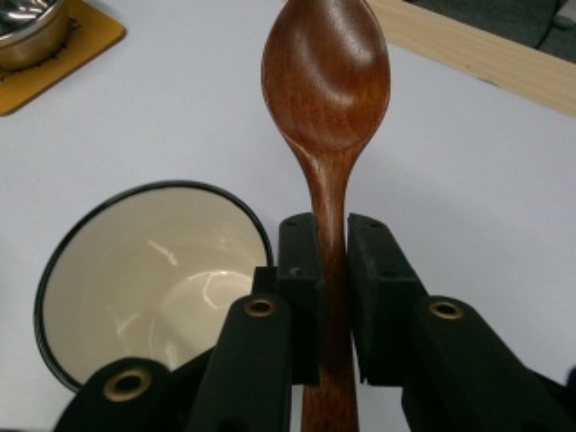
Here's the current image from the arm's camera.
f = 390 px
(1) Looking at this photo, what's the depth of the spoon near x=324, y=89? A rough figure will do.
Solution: 4 in
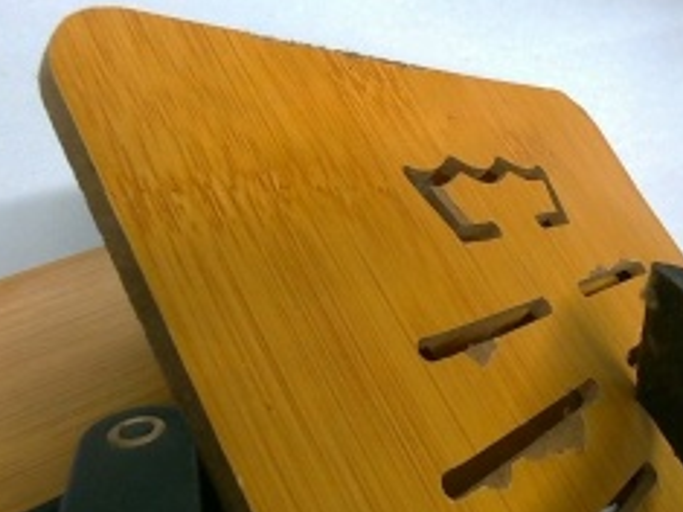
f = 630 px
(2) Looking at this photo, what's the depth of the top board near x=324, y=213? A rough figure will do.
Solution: 3 in
